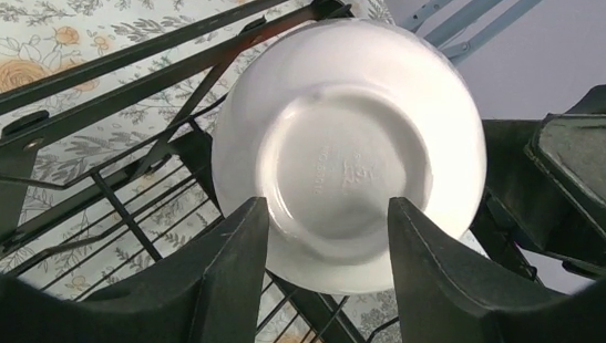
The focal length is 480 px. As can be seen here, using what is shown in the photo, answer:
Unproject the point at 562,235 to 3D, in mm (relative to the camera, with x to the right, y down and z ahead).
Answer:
(118, 29, 210)

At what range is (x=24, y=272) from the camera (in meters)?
0.335

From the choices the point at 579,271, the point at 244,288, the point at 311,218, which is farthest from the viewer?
the point at 579,271

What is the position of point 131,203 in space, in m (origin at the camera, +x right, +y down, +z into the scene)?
(-0.138, 0.025, 0.398)

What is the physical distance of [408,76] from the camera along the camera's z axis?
168mm

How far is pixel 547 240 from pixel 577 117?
80 mm

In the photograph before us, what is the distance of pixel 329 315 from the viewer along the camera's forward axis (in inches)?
16.05

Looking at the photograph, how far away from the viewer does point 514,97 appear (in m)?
0.639

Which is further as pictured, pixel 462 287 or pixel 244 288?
pixel 244 288

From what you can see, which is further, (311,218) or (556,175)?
(311,218)

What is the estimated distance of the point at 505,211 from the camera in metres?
0.211

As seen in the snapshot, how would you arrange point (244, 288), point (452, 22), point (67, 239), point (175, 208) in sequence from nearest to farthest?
point (244, 288) → point (67, 239) → point (175, 208) → point (452, 22)

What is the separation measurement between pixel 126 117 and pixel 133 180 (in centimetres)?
5.8

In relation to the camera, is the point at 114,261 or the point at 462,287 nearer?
the point at 462,287

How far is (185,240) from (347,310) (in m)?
0.173

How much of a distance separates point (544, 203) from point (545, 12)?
47.7 cm

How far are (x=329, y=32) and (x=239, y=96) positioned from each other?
4.3 centimetres

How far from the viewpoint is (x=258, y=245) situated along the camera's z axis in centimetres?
12.5

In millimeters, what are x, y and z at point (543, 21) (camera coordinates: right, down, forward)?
(312, -195, 584)

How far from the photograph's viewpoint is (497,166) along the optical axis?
20.1 cm

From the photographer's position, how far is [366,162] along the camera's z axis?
0.571 feet

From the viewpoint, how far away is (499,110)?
0.660 meters

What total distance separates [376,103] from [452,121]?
2.8cm
